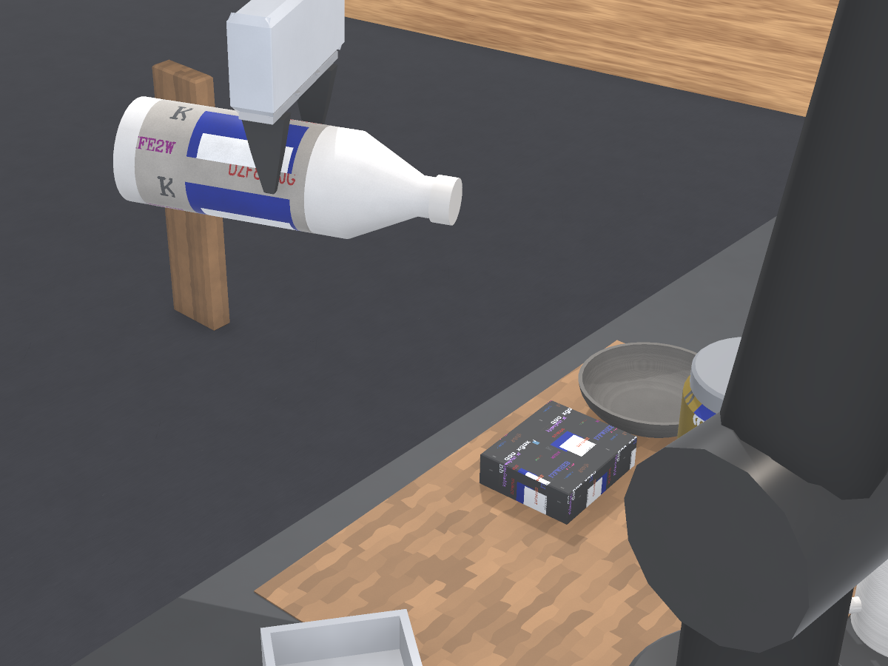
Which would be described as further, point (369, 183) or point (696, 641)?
point (369, 183)

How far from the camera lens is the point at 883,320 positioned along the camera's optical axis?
635 millimetres

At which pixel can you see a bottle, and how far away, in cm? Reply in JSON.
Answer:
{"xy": [311, 179], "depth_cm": 92.0}

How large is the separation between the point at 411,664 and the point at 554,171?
2.531m

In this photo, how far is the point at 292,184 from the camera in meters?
0.924

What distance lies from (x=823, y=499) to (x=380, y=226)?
14.19 inches

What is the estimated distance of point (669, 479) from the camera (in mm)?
721

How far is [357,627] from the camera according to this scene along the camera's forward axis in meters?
0.892

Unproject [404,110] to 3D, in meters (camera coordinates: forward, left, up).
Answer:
(3.598, 0.095, 0.535)

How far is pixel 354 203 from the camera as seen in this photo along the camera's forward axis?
0.921 metres

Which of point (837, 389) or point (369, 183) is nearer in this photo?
point (837, 389)

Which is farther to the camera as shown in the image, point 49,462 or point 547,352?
point 547,352

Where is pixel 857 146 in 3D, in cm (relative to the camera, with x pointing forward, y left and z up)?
(59.8, -16.5, 7.5)

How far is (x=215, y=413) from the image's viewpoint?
98.14 inches

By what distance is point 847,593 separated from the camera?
29.67 inches

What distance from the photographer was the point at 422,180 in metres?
0.930

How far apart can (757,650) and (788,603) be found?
39 millimetres

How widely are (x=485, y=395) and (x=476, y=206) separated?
72.1 cm
